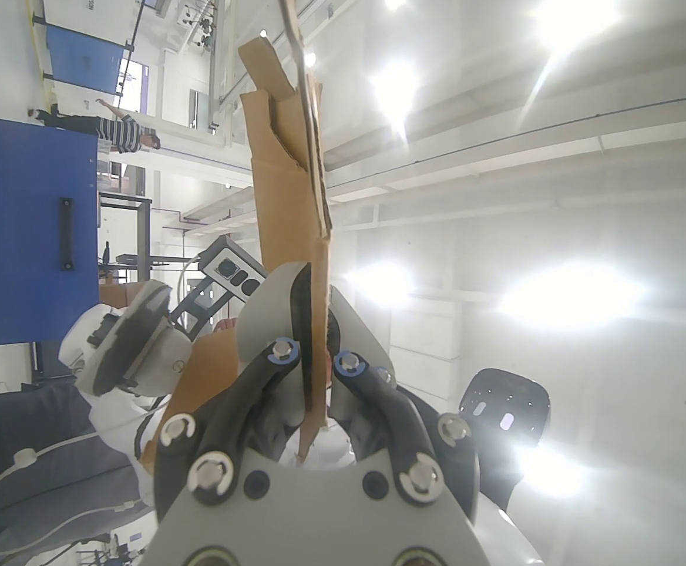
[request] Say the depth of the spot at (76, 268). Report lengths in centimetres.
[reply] approx. 49.0 centimetres
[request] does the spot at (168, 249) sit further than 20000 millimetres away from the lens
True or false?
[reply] false
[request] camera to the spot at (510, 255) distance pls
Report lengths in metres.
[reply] approx. 4.364 metres
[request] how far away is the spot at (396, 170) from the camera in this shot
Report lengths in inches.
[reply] approx. 196.0 inches
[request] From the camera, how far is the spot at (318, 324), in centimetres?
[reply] approx. 10.2 centimetres
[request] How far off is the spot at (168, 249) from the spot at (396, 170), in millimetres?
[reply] approx. 5839 millimetres
